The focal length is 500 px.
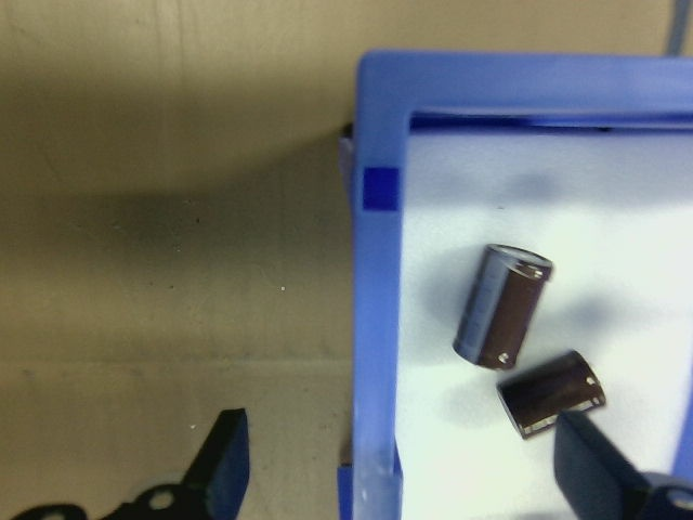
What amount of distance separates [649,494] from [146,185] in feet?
0.756

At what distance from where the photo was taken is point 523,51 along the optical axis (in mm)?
236

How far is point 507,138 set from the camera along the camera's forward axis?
0.779 feet

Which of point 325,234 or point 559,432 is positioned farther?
point 325,234

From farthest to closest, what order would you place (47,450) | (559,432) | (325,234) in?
(47,450)
(325,234)
(559,432)

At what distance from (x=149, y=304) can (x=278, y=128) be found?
0.114 metres

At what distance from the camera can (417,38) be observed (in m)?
0.231

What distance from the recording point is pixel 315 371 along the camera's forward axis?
27.7 cm

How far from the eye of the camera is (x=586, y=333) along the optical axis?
0.270 m

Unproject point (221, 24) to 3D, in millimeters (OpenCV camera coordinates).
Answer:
(-58, -106, 225)

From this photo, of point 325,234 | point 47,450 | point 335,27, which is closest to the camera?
point 335,27

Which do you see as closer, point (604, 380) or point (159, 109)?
point (159, 109)

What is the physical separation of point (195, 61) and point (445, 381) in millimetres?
206

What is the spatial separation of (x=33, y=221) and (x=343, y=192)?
0.154 m

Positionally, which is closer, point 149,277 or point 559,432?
point 559,432

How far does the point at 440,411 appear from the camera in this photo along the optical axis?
281 mm

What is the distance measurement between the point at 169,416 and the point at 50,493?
0.089m

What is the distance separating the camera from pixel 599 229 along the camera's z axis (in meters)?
0.253

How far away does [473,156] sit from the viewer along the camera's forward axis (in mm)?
239

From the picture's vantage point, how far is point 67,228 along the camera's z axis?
248mm

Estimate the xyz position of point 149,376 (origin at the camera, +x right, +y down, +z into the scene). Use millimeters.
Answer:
(-109, 63, 273)

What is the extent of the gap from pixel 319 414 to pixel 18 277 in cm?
17.3

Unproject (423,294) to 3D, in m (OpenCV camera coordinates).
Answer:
(0.038, 0.017, 0.258)
